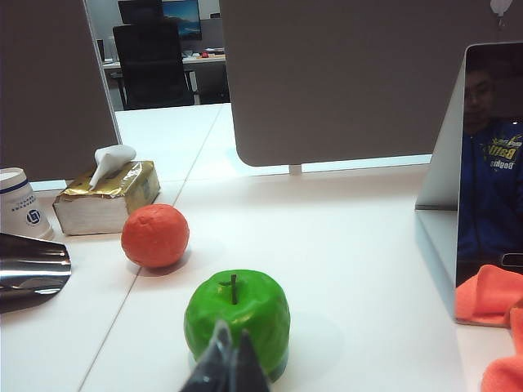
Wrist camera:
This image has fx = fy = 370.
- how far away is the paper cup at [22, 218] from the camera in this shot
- That's 0.473m.
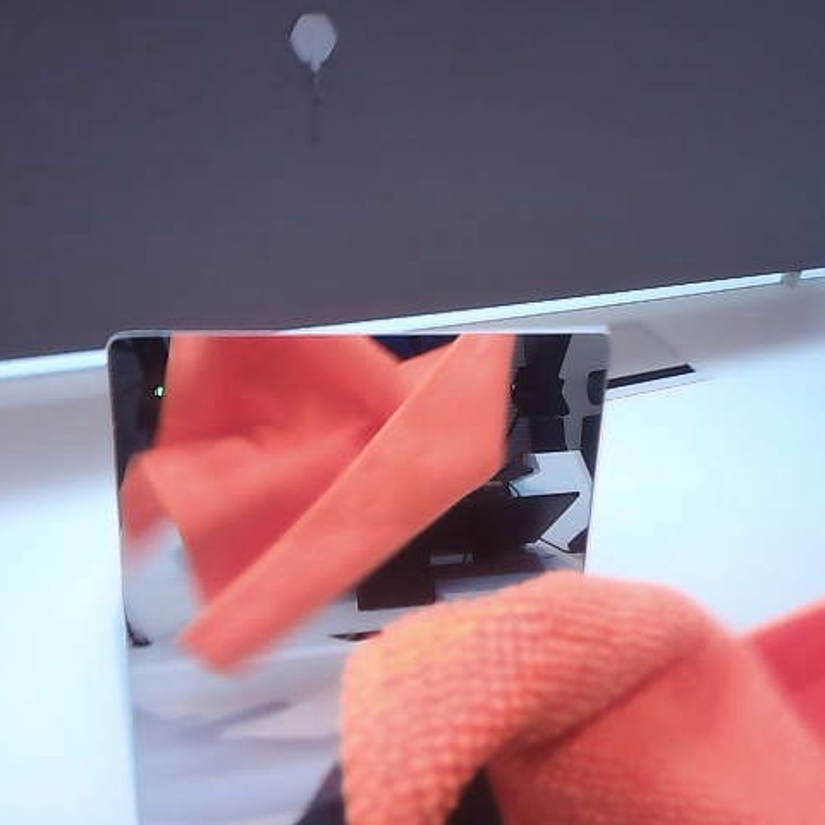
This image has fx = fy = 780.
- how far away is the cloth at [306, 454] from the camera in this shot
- That's 0.294m.
